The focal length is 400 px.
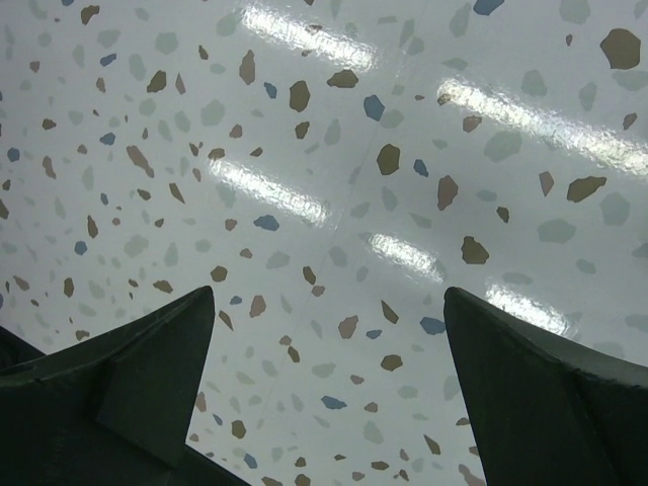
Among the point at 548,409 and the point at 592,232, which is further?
the point at 592,232

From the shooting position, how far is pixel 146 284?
0.334 metres

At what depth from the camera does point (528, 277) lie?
0.240 metres

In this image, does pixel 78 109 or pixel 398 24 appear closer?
pixel 398 24

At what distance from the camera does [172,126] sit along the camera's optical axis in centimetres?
28.9

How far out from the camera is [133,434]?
0.089 meters

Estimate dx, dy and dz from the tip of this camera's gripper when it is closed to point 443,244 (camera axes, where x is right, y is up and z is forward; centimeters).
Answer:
(7.2, 2.1, 10.1)

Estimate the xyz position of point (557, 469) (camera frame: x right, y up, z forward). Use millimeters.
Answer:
(44, -43, 76)

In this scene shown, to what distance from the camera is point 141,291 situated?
1.107ft

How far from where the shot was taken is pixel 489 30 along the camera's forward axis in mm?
215

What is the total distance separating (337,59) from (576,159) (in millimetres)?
149

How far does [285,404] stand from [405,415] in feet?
0.316

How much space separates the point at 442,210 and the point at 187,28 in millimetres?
209

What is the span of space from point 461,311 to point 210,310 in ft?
0.288

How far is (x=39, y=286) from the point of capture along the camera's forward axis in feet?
1.233

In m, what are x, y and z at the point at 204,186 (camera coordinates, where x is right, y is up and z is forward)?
(-0.094, 0.046, 0.293)

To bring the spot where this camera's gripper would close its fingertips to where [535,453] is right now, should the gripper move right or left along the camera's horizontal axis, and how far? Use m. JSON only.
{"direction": "right", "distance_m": 0.045}

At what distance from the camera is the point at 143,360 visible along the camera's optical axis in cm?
9.3

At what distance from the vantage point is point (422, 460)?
0.961 ft

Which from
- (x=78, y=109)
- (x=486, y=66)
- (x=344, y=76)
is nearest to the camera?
(x=486, y=66)

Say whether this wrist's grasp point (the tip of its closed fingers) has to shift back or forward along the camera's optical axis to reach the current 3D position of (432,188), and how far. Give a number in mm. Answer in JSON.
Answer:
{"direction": "forward", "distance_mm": 95}

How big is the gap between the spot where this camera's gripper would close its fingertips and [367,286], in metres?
0.126

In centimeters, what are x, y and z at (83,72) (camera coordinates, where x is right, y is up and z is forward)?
(-19.1, 13.6, 30.2)

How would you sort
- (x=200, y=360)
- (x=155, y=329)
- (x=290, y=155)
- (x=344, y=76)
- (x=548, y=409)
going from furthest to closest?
1. (x=290, y=155)
2. (x=344, y=76)
3. (x=200, y=360)
4. (x=155, y=329)
5. (x=548, y=409)

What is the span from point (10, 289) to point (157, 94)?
26.5 cm

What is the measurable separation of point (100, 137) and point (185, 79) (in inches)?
3.65

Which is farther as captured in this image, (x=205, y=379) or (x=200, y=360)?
(x=205, y=379)
